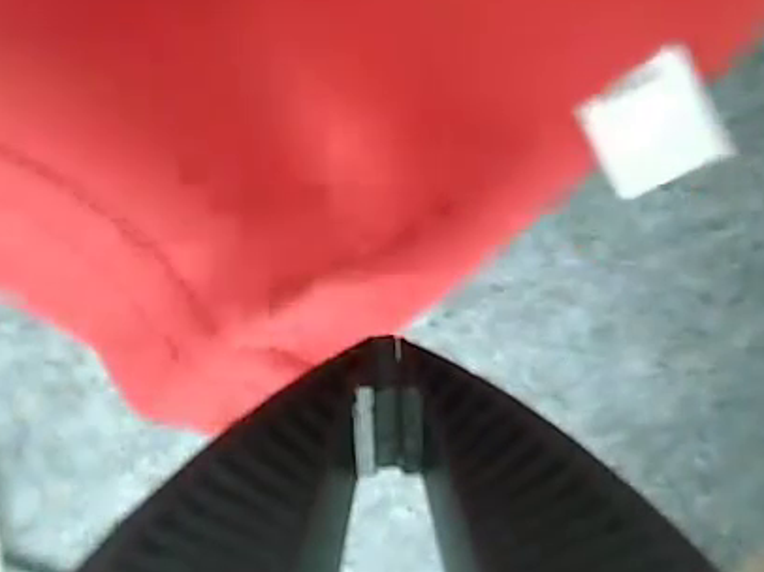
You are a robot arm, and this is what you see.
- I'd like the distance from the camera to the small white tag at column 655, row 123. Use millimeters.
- The camera is 137 mm from the small white tag at column 655, row 123.
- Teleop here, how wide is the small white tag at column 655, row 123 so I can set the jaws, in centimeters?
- 2.0 cm wide.
